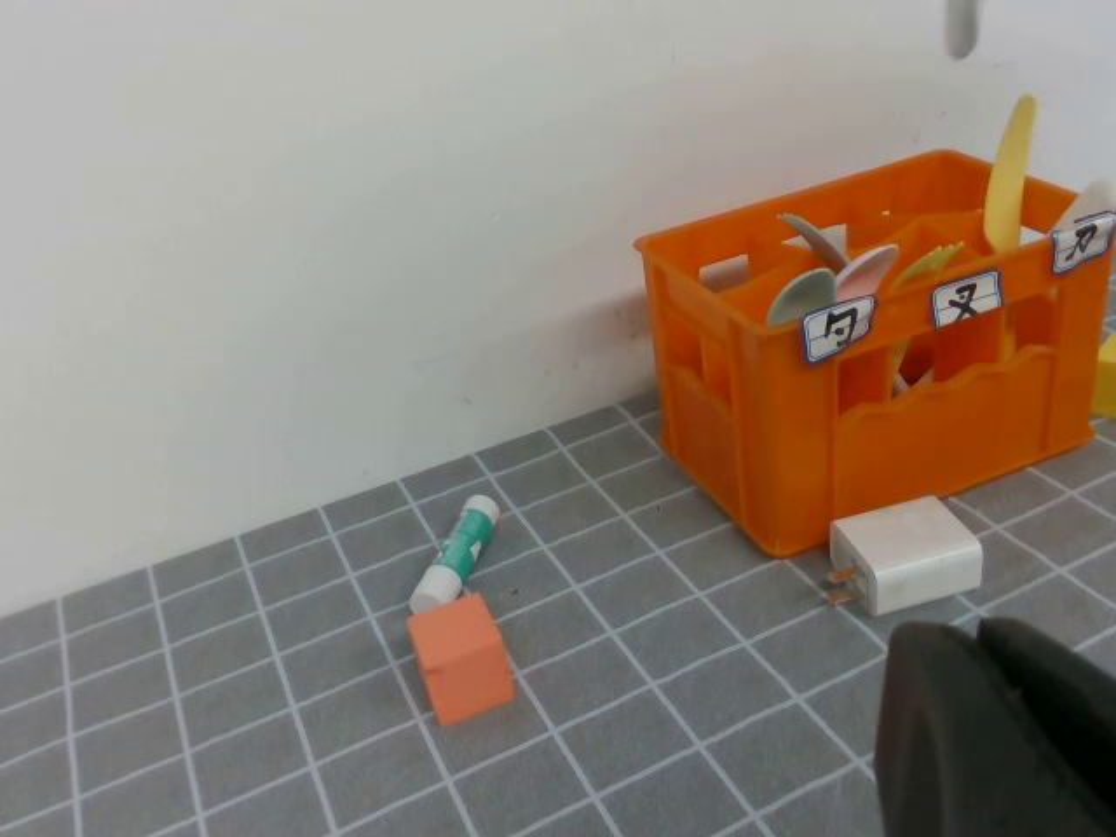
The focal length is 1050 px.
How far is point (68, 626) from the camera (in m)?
0.568
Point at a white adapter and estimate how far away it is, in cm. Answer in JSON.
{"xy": [909, 553], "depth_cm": 48.3}
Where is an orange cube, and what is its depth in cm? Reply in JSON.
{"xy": [455, 637], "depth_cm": 46.4}
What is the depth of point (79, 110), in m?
0.491
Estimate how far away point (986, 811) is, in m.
0.075
